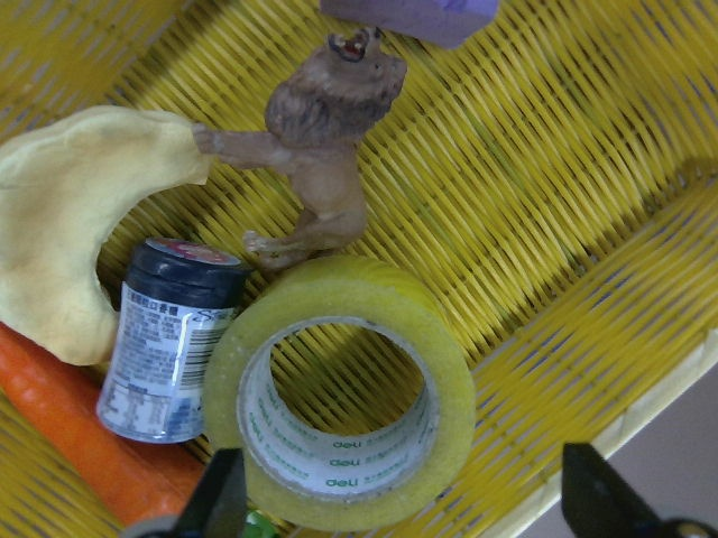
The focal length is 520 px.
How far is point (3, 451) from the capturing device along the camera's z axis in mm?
232

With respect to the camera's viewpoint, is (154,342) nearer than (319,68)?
No

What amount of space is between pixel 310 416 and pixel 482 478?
0.291ft

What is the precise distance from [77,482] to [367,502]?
0.452 feet

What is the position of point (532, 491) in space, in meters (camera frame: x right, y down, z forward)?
(0.070, 0.090, 0.212)

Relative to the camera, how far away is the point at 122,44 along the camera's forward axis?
0.704 feet

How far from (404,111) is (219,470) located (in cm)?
17.4

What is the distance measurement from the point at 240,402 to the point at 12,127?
0.471 ft

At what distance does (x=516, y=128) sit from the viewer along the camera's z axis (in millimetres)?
247

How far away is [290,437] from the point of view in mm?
242

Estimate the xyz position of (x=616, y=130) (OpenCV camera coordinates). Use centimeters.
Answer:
(12.2, -6.7, 24.7)

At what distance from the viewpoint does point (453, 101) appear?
0.781 feet

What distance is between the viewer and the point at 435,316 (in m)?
0.204

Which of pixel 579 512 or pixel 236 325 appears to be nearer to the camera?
pixel 579 512

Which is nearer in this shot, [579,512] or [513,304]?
[579,512]

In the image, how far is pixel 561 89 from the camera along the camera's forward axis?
0.789 feet

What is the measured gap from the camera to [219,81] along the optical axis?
0.746 feet

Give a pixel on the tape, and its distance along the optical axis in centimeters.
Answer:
(338, 392), 26.4 centimeters
